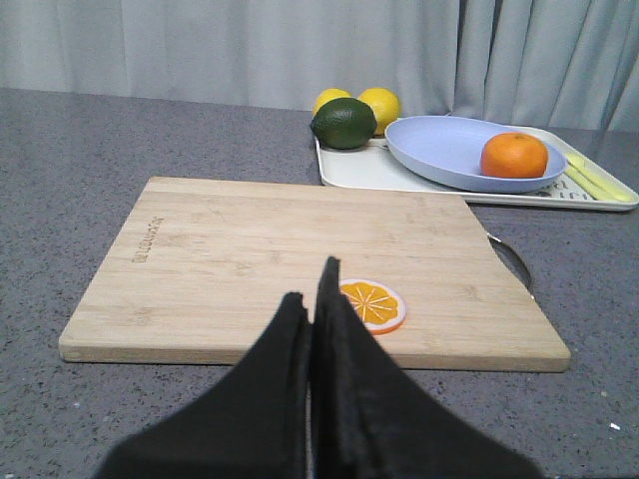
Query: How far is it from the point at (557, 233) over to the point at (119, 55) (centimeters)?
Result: around 65.9 centimeters
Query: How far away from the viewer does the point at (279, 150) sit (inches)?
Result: around 25.6 inches
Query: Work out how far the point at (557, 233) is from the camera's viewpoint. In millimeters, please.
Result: around 513 millimeters
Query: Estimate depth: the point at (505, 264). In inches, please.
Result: around 17.4 inches
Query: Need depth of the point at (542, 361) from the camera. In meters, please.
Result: around 0.329 meters
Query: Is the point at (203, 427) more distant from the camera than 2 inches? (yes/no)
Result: yes
